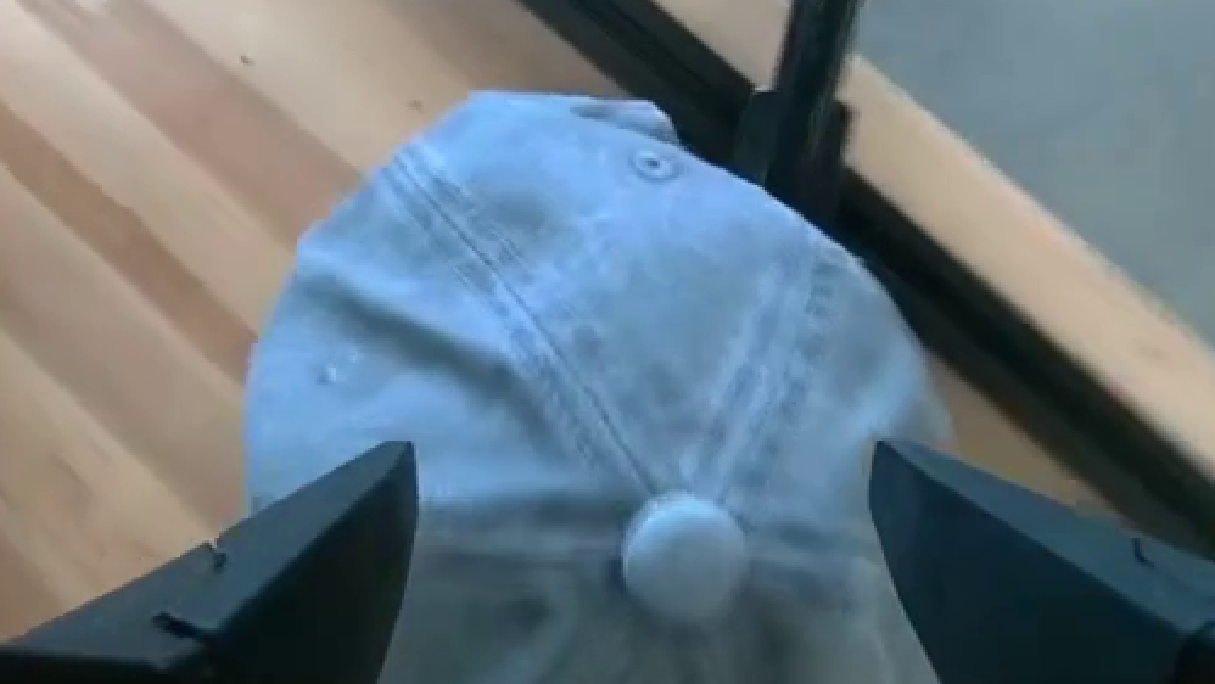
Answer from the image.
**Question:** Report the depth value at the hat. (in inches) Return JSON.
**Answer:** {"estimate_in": 4.9}

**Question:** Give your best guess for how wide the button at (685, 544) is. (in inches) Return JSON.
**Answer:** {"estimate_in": 0.7}

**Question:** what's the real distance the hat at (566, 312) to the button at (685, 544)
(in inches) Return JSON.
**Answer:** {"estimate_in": 1.6}

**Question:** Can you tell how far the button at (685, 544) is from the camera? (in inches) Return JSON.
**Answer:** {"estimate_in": 4.3}

